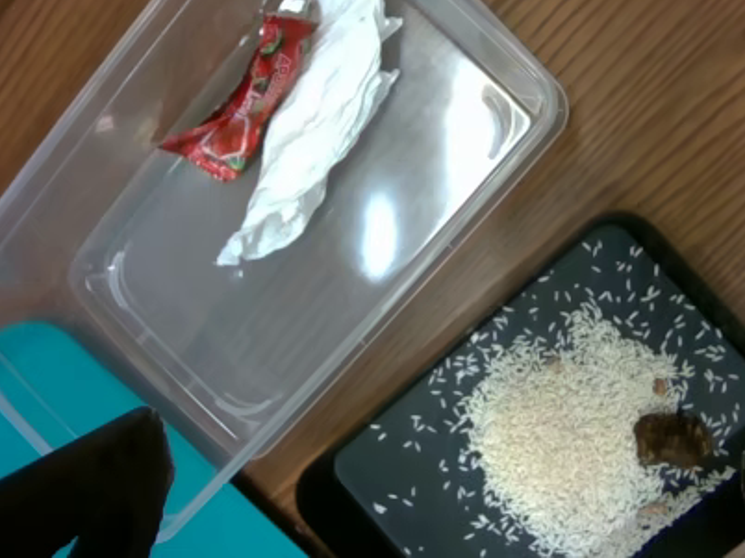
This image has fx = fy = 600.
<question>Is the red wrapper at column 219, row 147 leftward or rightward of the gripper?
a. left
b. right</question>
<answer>a</answer>
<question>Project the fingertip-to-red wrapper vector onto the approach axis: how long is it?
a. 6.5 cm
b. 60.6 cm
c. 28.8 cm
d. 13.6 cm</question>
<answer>c</answer>
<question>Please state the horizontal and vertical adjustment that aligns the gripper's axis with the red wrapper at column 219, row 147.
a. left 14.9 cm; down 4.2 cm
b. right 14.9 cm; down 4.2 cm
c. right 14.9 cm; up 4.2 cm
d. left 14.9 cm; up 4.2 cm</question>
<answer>a</answer>
